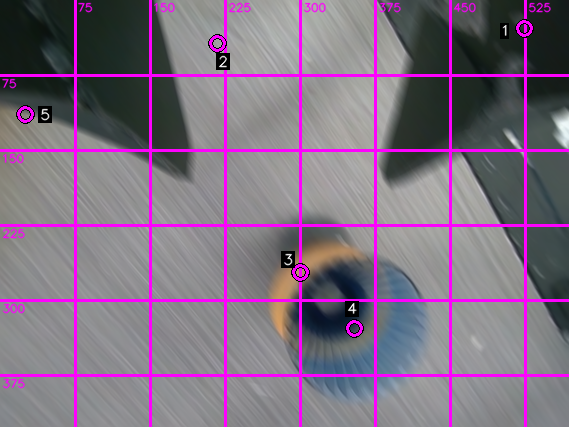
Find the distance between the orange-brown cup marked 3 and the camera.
27.8 cm
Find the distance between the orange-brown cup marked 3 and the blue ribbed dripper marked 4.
6.1 cm
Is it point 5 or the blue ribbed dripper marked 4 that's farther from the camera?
Point 5
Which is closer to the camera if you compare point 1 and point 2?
Point 1
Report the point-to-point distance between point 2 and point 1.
36.2 cm
